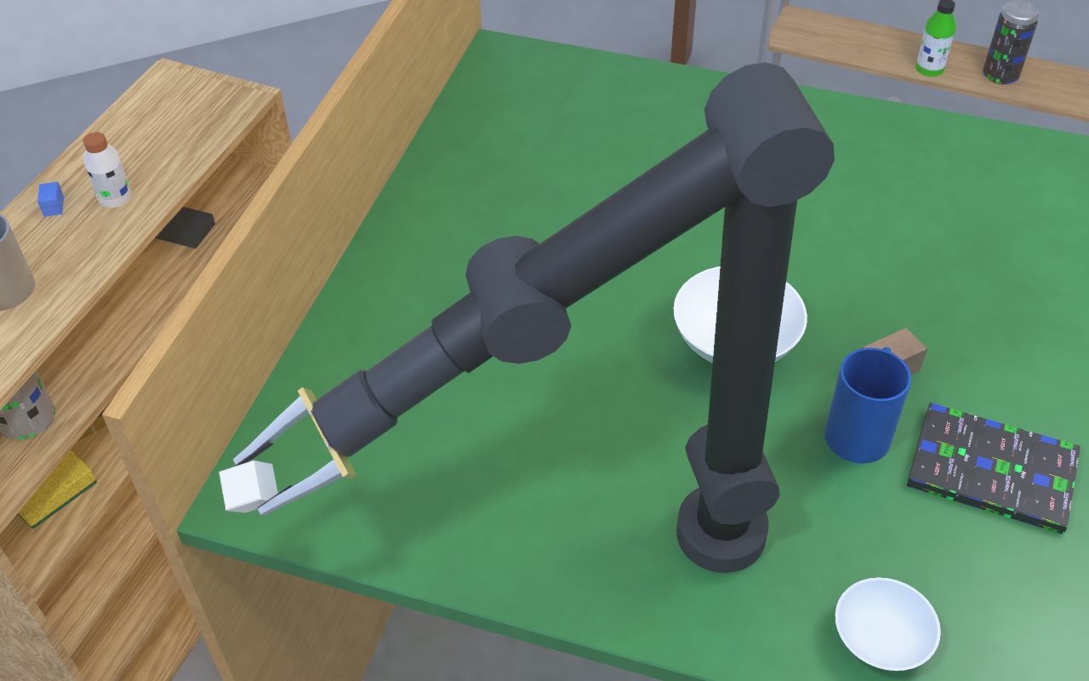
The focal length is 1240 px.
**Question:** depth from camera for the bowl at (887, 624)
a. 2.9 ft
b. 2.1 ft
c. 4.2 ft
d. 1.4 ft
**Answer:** c.

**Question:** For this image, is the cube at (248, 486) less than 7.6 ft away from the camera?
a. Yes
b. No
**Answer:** a.

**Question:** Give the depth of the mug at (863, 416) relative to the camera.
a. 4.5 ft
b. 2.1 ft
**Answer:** a.

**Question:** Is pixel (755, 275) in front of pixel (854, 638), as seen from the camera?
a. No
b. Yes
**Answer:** b.

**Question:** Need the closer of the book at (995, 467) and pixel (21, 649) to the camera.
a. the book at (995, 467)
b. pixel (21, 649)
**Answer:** a.

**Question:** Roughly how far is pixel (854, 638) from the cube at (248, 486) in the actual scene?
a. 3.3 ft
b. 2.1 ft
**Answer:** b.

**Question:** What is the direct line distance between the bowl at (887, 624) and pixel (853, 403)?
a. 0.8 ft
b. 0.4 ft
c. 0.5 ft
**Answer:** a.

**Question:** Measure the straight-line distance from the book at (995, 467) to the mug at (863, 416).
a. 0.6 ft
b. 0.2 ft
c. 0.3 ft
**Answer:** a.

